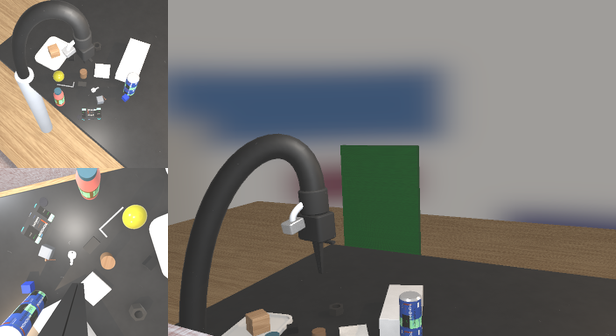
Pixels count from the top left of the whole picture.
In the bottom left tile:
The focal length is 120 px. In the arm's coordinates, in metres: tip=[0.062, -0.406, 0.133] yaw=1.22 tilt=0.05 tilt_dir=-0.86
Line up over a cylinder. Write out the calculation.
Cylinder: pixel (107, 260)
Spot straight below the gripper: (87, 249)
Offset right in the image ≈ 0.048 m
Offset up in the image ≈ -0.023 m
Image right, in the arm's axes = (cos(yaw), sin(yaw)) = (cos(1.22), sin(1.22)) = (0.344, 0.939)
Image up, in the arm's axes = (-sin(yaw), cos(yaw)) = (-0.939, 0.344)
Move = offset right · image right + offset up · image up = 0.048 · (0.344, 0.939) + (-0.023) · (-0.939, 0.344) = (0.038, 0.037) m
Goal = tip + move = (0.062, -0.406) + (0.038, 0.037) = (0.100, -0.369) m
Length of the move = √(0.038² + 0.037²) = 0.053 m
Lined up already (within 0.02 m)? 0.053 ≥ 0.02, so no
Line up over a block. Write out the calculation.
Block: pixel (91, 245)
Spot straight below the gripper: (87, 249)
Offset right in the image ≈ 0.009 m
Offset up in the image ≈ 0.010 m
Image right, in the arm's axes = (cos(yaw), sin(yaw)) = (cos(1.22), sin(1.22)) = (0.344, 0.939)
Image up, in the arm's axes = (-sin(yaw), cos(yaw)) = (-0.939, 0.344)
Move = offset right · image right + offset up · image up = 0.009 · (0.344, 0.939) + 0.010 · (-0.939, 0.344) = (-0.006, 0.012) m
Goal = tip + move = (0.062, -0.406) + (-0.006, 0.012) = (0.056, -0.394) m
Length of the move = √((-0.006)² + 0.012²) = 0.013 m
Lined up already (within 0.02 m)? 0.013 < 0.02, so yes
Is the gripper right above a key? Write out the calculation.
Key: pixel (71, 256)
Spot straight below the gripper: (87, 249)
Offset right in the image ≈ -0.042 m
Offset up in the image ≈ -0.024 m
Image right, in the arm's axes = (cos(yaw), sin(yaw)) = (cos(1.22), sin(1.22)) = (0.344, 0.939)
Image up, in the arm's axes = (-sin(yaw), cos(yaw)) = (-0.939, 0.344)
Move = offset right · image right + offset up · image up = -0.042 · (0.344, 0.939) + (-0.024) · (-0.939, 0.344) = (0.008, -0.048) m
Goal = tip + move = (0.062, -0.406) + (0.008, -0.048) = (0.070, -0.454) m
Length of the move = √(0.008² + (-0.048)²) = 0.049 m
Lined up (within 0.02 m)? 0.049 ≥ 0.02, so no
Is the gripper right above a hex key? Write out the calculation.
Hex key: pixel (109, 220)
Spot straight below the gripper: (87, 249)
Offset right in the image ≈ 0.051 m
Offset up in the image ≈ 0.069 m
Image right, in the arm's axes = (cos(yaw), sin(yaw)) = (cos(1.22), sin(1.22)) = (0.344, 0.939)
Image up, in the arm's axes = (-sin(yaw), cos(yaw)) = (-0.939, 0.344)
Move = offset right · image right + offset up · image up = 0.051 · (0.344, 0.939) + 0.069 · (-0.939, 0.344) = (-0.047, 0.072) m
Goal = tip + move = (0.062, -0.406) + (-0.047, 0.072) = (0.015, -0.334) m
Length of the move = √((-0.047)² + 0.072²) = 0.086 m
Lined up (within 0.02 m)? 0.086 ≥ 0.02, so no
